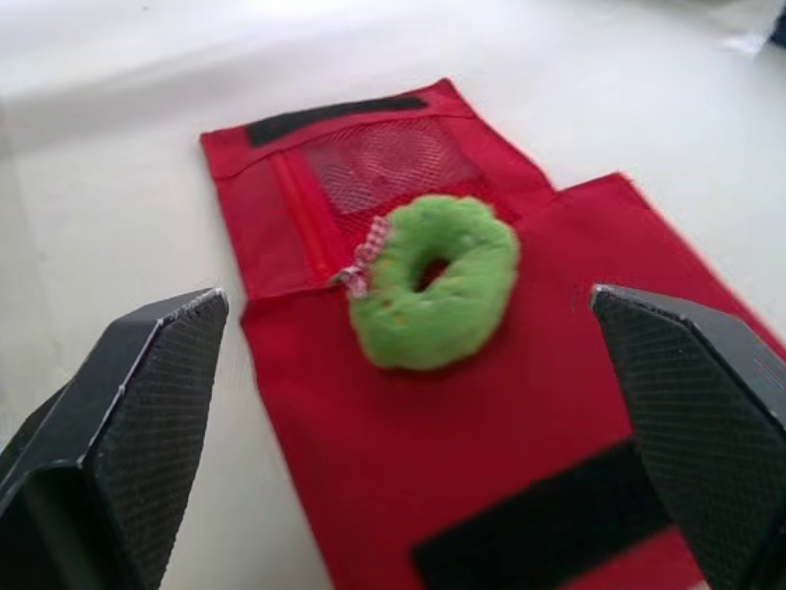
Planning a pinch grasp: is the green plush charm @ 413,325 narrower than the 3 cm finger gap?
no
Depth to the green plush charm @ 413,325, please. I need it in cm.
19.5 cm
